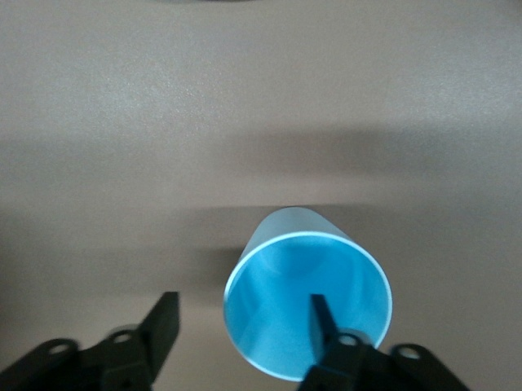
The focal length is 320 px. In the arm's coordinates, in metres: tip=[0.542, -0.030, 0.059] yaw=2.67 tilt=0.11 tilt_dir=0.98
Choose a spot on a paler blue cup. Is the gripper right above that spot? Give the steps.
Paler blue cup: pixel (298, 256)
Where the gripper would land: (243, 318)
Gap right in the image ≈ 0.033 m
Gap up in the image ≈ 0.009 m
Image right, in the arm's axes = (cos(yaw), sin(yaw)) = (cos(2.67), sin(2.67)) = (-0.891, 0.454)
Image up, in the arm's axes = (-sin(yaw), cos(yaw)) = (-0.454, -0.891)
Move = gap right × image right + gap up × image up = 0.033 × (-0.891, 0.454) + 0.009 × (-0.454, -0.891) = (-0.033, 0.007) m
New position = tip + move = (0.542, -0.030) + (-0.033, 0.007) = (0.509, -0.023) m
Length of the move = √((-0.033)² + 0.007²) = 0.034 m
Lined up (within 0.02 m)? 0.034 ≥ 0.02, so no
